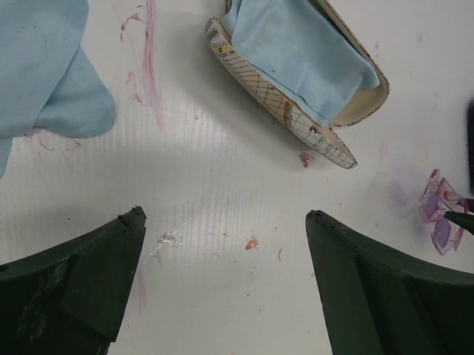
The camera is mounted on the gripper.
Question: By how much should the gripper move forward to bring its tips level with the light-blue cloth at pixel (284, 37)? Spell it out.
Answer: One hundred forty-eight millimetres.

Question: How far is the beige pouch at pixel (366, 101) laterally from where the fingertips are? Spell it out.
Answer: Right one hundred twenty-one millimetres.

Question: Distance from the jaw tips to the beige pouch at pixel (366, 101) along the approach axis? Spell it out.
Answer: One hundred thirty-nine millimetres.

